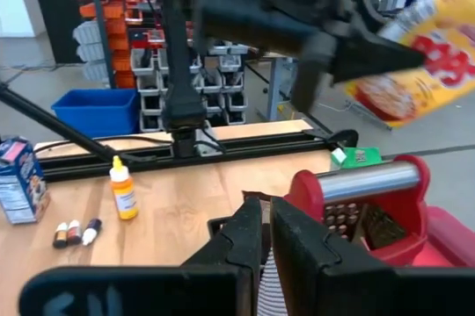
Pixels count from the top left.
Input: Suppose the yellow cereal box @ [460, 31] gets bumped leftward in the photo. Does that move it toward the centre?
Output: yes
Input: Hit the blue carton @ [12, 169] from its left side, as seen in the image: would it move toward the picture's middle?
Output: yes
